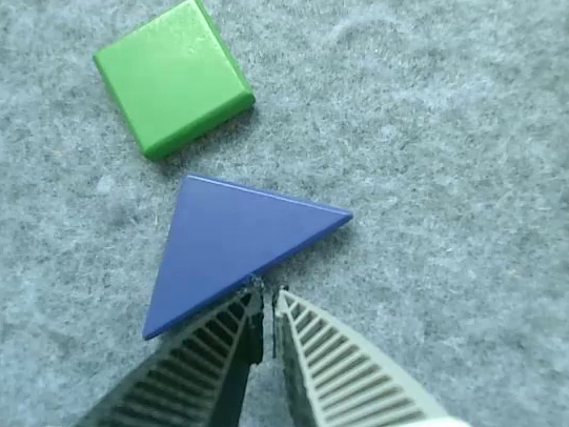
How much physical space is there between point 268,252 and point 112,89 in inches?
2.56

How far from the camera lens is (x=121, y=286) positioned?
13.8 centimetres

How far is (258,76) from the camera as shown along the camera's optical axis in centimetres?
14.2

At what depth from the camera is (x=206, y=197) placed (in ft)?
0.424

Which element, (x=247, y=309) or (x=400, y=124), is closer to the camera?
(x=247, y=309)

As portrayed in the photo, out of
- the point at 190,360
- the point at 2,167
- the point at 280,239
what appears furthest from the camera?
the point at 2,167

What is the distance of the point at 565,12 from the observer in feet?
0.444

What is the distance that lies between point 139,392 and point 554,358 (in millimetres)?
105

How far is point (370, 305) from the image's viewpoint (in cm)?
13.0

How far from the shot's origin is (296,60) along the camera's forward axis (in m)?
0.142

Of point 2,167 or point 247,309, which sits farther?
point 2,167

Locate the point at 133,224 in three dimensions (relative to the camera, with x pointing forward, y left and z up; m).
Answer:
(0.140, 0.045, -0.003)

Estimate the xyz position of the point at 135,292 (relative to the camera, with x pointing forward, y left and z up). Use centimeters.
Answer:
(13.7, 4.3, -2.3)

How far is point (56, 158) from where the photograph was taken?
0.145 m

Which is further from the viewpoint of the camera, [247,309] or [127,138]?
[127,138]

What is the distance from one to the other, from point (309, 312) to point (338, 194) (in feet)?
0.130

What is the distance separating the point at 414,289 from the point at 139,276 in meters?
0.078

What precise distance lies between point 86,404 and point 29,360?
21 mm

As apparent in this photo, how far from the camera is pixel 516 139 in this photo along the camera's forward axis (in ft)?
0.434

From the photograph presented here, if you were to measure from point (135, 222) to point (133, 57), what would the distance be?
4.7cm

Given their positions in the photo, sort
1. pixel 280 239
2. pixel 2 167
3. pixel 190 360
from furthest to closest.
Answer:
pixel 2 167 → pixel 280 239 → pixel 190 360

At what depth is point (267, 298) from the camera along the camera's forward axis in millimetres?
134

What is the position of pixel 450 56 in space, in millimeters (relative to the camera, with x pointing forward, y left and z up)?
(137, -47, 45)
